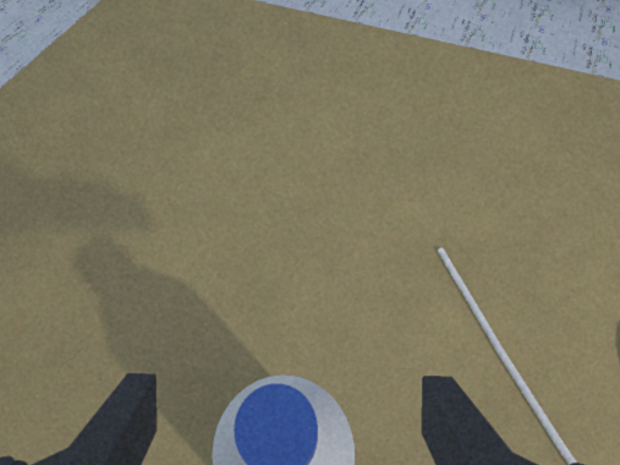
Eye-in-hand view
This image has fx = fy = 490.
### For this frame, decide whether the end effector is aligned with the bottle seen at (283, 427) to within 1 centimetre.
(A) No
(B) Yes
A

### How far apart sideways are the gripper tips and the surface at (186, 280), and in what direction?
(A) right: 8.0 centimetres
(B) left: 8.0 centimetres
B

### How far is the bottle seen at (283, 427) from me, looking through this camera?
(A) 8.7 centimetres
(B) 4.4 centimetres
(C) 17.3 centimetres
C

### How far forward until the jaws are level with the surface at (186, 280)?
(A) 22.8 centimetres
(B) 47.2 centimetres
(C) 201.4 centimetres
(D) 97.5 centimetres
A

